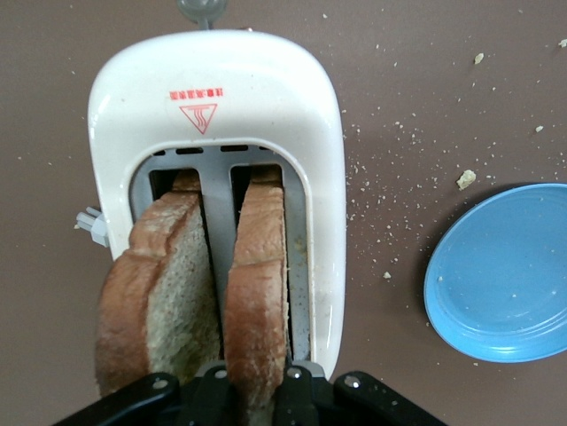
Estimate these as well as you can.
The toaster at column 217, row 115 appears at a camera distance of 6 inches.
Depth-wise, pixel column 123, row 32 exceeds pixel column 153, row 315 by 7 inches.
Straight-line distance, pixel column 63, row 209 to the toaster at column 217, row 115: 11 inches.
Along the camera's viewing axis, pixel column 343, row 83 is 12 inches out.
